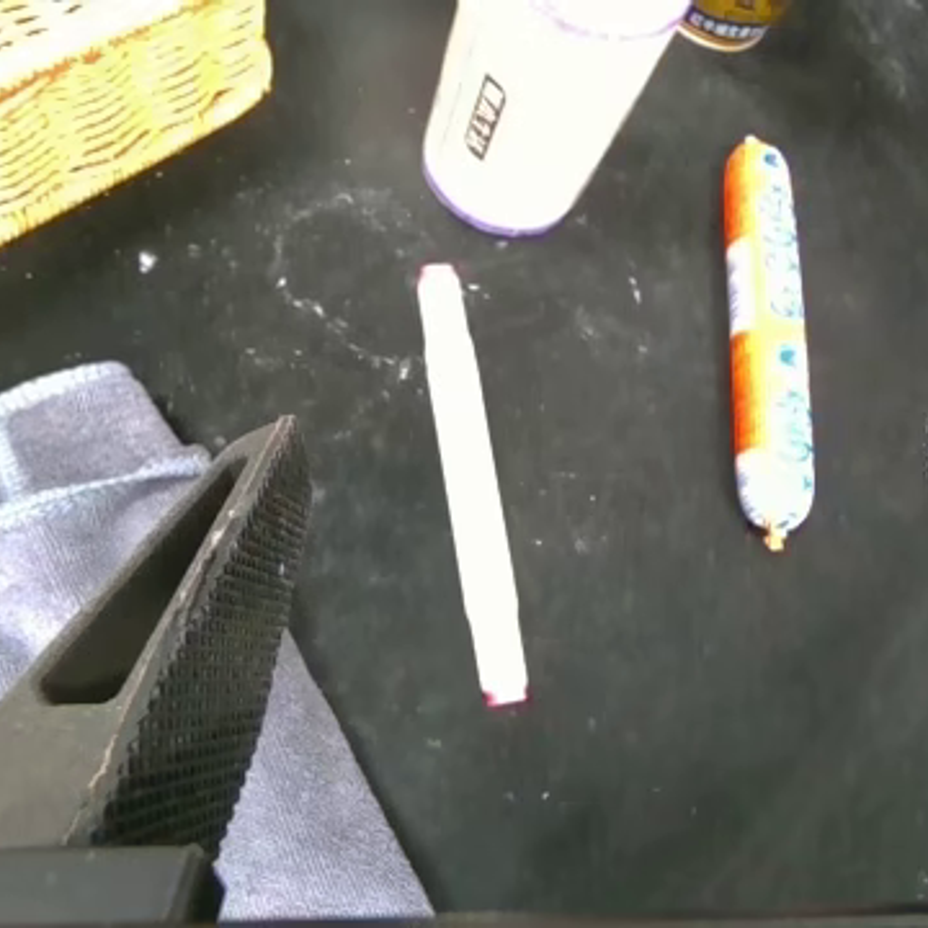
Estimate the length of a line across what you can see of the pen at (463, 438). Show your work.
Physical span ~ 15.7 cm
Opposite edges: (434, 263), (508, 706)
Span in the image = sqrt((508 - 434)**2 + (706 - 263)**2) = 449 px
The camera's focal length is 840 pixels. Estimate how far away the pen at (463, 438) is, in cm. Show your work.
Depth = focal length * physical span / span in the image = 840 * 15.7 / 449 = 29.4 cm
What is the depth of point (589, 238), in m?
0.33
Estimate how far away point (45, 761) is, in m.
0.07
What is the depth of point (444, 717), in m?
0.26
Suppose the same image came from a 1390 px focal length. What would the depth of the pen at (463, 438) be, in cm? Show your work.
Depth = focal length * physical span / span in the image = 1390 * 15.7 / 449 = 48.6 cm
